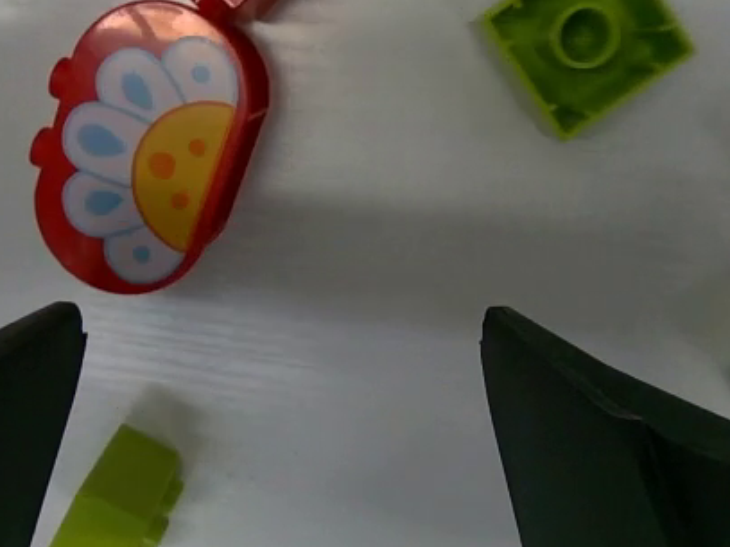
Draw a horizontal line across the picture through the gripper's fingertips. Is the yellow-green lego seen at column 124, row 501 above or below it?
below
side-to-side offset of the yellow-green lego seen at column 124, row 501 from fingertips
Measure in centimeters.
left by 3.8 centimeters
